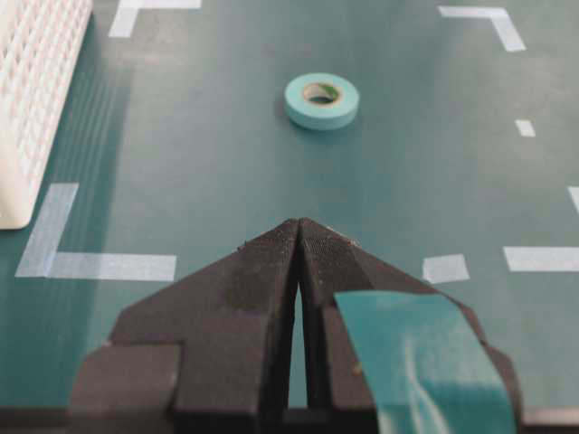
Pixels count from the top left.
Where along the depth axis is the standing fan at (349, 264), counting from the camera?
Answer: I can't find the standing fan in this picture.
Where in the image do you see any tape, and how far from the camera (in cm)?
Answer: (321, 100), 42.6 cm
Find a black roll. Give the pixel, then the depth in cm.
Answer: I can't tell, because I don't see any black roll.
How far is the point at (277, 18) from me, looking through this camera?
Answer: 49.7 cm
